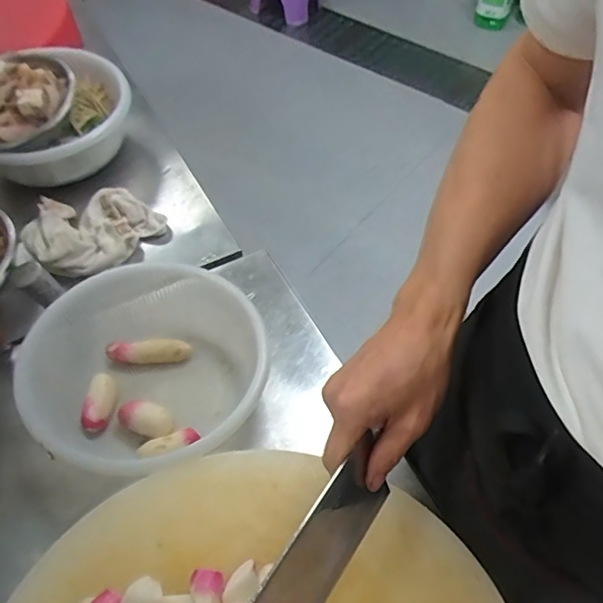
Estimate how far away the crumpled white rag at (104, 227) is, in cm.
73.8
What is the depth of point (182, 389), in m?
0.55
